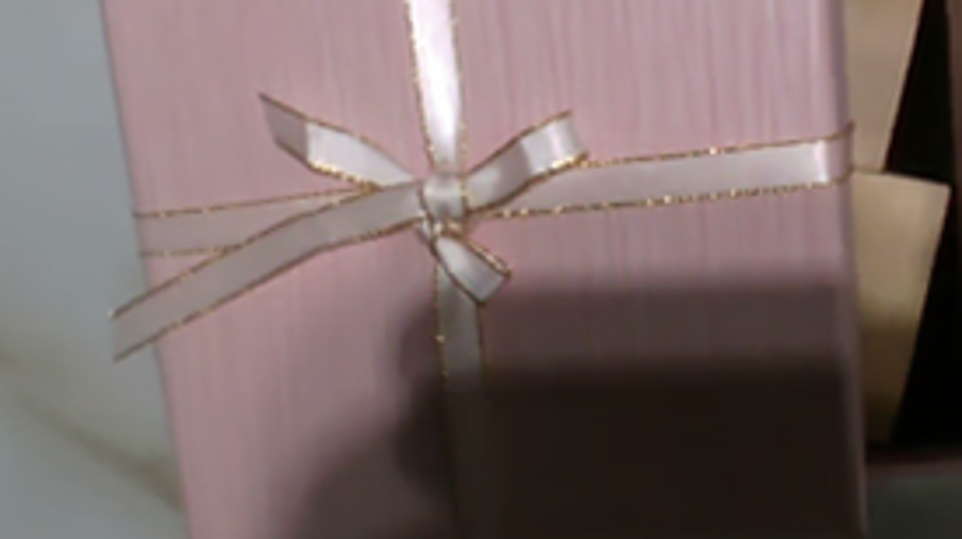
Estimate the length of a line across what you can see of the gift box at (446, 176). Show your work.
True size: about 14.9 cm
Opposite edges: (134, 198), (850, 148)
Size in the image = sqrt((850 - 134)^2 + (198 - 148)^2) = 718 px
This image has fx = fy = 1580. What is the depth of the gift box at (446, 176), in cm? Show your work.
Distance from the camera = focal length * true size / size in the image = 1580 * 14.9 / 718 = 32.8 cm
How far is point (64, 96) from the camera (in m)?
0.400
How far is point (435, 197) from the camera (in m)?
0.320
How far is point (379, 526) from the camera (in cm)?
34.5
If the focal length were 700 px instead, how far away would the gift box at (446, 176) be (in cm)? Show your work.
Distance from the camera = focal length * true size / size in the image = 700 * 14.9 / 718 = 14.5 cm
